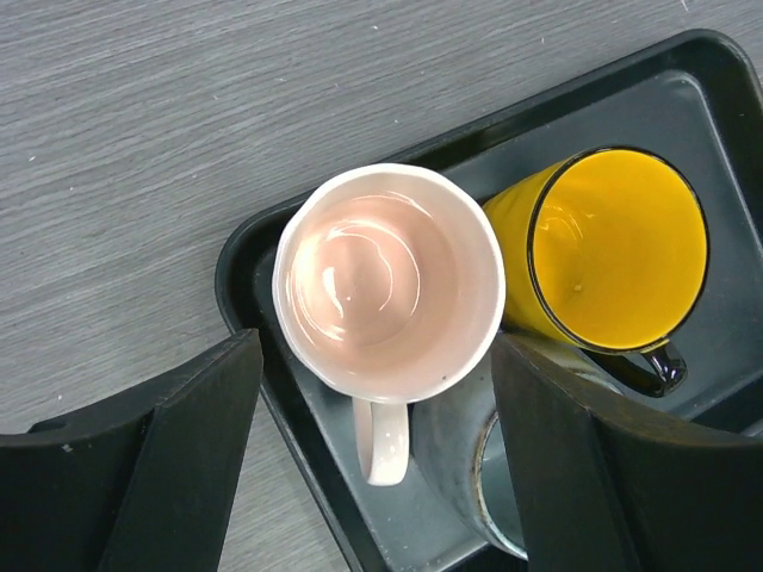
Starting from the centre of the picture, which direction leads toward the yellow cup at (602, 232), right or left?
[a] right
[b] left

a

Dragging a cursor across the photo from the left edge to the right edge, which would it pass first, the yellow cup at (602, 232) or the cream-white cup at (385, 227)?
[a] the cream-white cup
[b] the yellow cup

a

